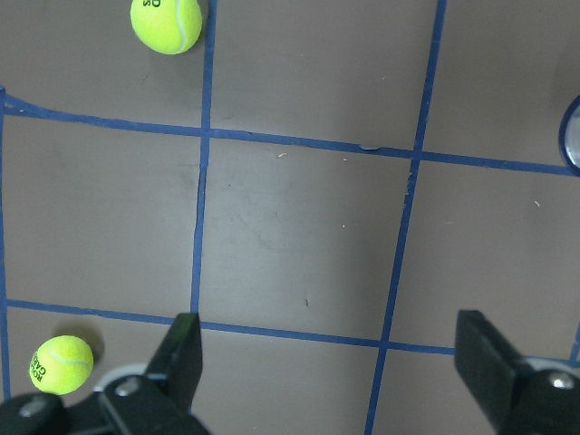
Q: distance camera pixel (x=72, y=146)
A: 479 millimetres
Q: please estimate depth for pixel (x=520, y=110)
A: 464 millimetres
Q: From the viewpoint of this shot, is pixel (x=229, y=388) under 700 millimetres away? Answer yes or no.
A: Yes
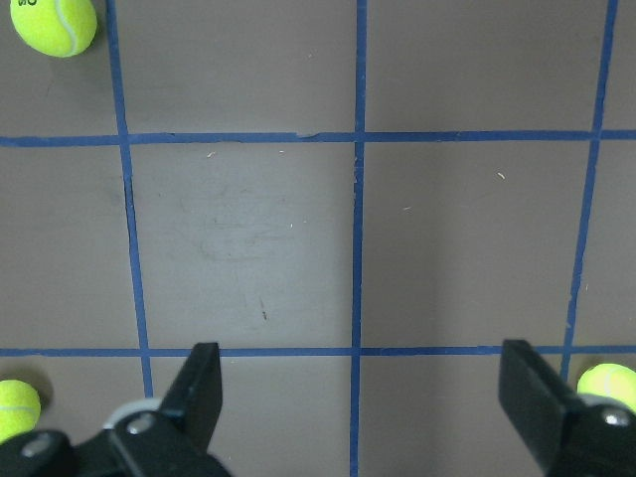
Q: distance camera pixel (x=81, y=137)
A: 467 millimetres
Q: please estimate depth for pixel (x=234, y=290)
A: 506 millimetres
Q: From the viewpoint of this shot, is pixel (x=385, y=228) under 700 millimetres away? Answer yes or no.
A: Yes
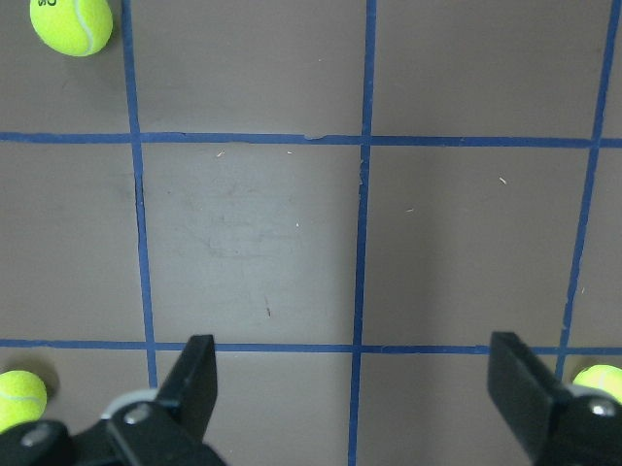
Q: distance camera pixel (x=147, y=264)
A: 500 millimetres
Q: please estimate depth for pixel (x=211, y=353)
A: 138 millimetres
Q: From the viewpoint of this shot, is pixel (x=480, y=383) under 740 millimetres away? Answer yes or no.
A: Yes
